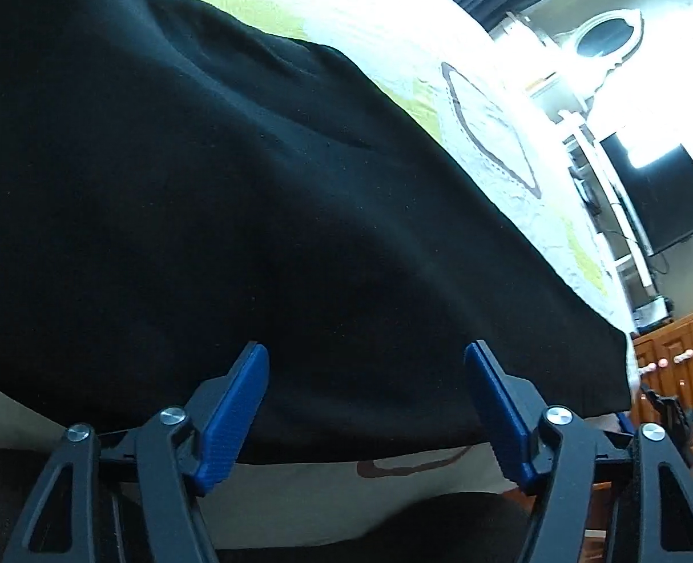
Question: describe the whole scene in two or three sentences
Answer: A large black cloth lies over a pale bedspread with green and dark line patterns, and two gripper fingers with blue pads reach in from the bottom. In the background at the right there is a dark screen, a white stand or shelf, a round white-rimmed object and wooden cabinet doors. A bright glare washes out the upper right.

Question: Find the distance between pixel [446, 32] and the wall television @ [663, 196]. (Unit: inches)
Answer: 62.6

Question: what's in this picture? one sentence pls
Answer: A wrist or hand-held camera view of a black cloth spread over a light patterned bedspread, with two blue-padded gripper fingers in the foreground.

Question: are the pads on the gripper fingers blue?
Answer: Yes, both are blue.

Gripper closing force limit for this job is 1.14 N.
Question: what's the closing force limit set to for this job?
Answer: 1.14 N

